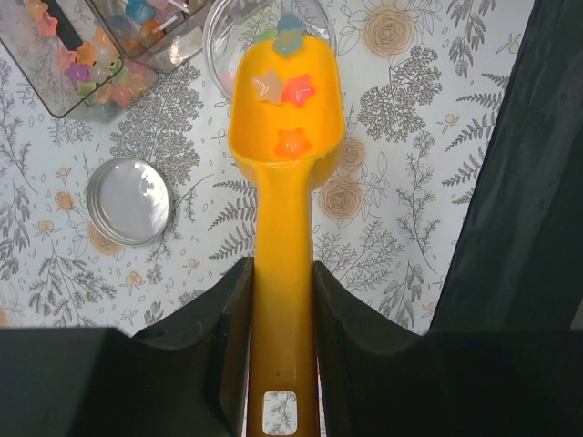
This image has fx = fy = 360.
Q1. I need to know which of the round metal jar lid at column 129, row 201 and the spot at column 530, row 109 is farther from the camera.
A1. the round metal jar lid at column 129, row 201

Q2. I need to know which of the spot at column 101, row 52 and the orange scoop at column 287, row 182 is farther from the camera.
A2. the spot at column 101, row 52

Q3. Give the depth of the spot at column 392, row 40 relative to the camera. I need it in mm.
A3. approximately 300 millimeters

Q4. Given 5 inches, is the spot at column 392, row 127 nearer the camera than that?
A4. no

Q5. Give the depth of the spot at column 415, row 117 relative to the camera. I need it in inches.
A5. approximately 12.2 inches

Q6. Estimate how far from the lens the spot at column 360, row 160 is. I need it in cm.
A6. approximately 32.2 centimeters

